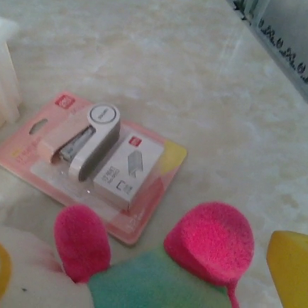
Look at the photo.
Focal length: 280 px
What's the approach-axis offset to the stapler located at x=91, y=155 from the fingertips? Use cm.
About 10.8 cm, forward only.

distance left right from fingers to the stapler located at x=91, y=155? Use cm.
It comes to 2.8 cm to the left.

